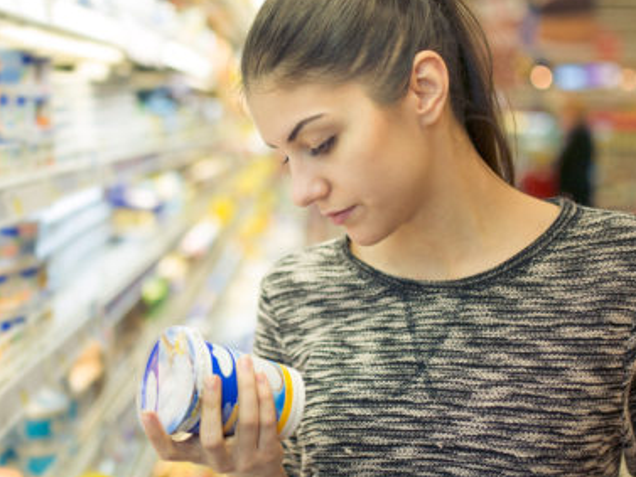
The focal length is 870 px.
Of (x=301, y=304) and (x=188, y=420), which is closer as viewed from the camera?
(x=188, y=420)

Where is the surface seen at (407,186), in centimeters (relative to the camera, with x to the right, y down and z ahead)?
(11, -7, 110)

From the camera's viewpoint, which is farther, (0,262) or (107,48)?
(107,48)

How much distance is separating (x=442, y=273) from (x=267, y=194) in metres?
7.08

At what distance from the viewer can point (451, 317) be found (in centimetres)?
116

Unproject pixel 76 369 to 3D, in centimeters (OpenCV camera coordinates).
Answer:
(-71, 39, 253)

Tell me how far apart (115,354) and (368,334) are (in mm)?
2015

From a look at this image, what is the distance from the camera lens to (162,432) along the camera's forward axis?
0.98 meters

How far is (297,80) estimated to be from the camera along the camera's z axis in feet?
3.53

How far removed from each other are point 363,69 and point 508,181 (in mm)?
369

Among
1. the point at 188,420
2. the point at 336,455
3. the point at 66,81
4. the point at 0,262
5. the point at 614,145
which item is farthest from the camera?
the point at 614,145

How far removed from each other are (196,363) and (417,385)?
32 cm

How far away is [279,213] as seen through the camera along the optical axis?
8340 millimetres

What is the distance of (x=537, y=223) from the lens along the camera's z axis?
1.21 m

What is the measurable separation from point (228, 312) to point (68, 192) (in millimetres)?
3134

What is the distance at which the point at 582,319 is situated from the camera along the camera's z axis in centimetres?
113

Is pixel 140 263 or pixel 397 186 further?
pixel 140 263

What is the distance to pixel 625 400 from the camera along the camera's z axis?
1.15 m

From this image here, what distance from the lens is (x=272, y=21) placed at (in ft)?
3.68

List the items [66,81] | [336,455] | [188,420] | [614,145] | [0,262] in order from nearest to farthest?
[188,420] → [336,455] → [0,262] → [66,81] → [614,145]

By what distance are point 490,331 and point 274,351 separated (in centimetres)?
34

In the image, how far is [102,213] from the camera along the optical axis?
307cm

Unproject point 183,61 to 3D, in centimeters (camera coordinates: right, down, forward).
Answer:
(-54, -71, 344)
